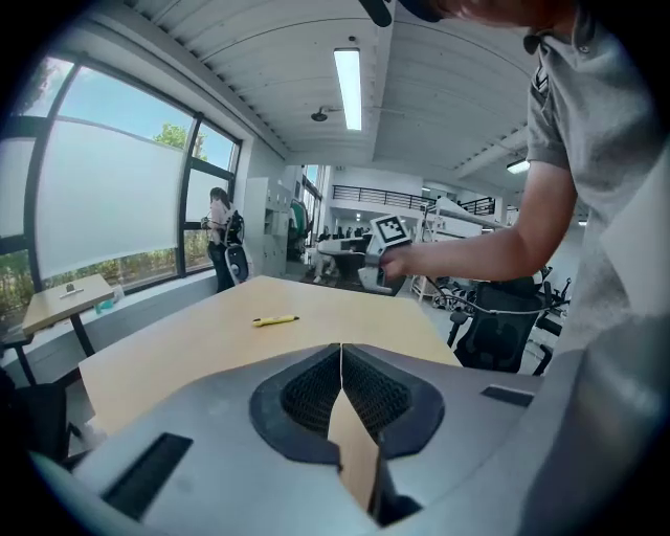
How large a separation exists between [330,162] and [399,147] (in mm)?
1536

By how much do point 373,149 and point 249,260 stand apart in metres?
3.009

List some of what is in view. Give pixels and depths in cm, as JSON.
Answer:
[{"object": "knife", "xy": [274, 321], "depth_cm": 52.4}, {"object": "person", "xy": [220, 226], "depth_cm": 165.6}]

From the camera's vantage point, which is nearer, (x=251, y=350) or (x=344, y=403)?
(x=344, y=403)

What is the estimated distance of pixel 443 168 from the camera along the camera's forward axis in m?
2.894

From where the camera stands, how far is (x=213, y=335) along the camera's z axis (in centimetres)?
38.5

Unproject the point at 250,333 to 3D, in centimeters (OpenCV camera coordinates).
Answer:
(-28.1, 20.6, 44.4)

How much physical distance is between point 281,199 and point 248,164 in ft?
2.804

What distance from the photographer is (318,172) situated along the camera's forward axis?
4871 millimetres

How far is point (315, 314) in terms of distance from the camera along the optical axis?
25.04 inches

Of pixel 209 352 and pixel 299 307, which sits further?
pixel 299 307

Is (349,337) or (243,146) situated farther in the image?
(243,146)

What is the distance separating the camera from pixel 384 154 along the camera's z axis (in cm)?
293.7

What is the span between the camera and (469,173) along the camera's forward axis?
7.889 feet

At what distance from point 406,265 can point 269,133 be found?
3.611m

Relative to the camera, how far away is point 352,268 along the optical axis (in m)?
0.357

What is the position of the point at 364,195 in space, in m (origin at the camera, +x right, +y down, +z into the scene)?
(0.831, -2.423, 4.950)

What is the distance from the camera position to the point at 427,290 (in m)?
3.038
